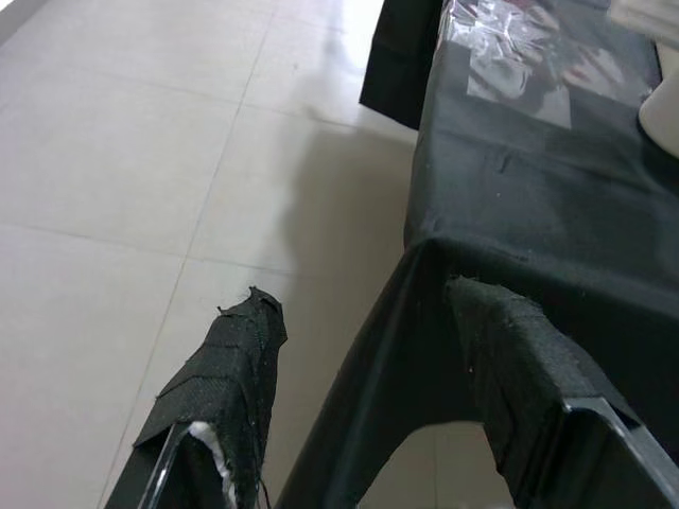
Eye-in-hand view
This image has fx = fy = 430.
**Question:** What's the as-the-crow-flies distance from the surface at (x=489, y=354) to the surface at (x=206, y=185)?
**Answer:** 39.2 inches

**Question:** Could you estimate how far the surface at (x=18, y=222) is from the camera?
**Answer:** 33.8 inches

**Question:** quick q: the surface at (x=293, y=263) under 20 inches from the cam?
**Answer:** no

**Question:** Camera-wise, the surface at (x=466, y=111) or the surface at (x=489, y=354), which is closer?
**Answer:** the surface at (x=489, y=354)

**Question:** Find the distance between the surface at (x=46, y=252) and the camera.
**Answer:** 33.1 inches

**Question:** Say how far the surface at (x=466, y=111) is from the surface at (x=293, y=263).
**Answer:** 26.3 inches

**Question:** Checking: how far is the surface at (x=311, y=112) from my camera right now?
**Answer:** 47.0 inches

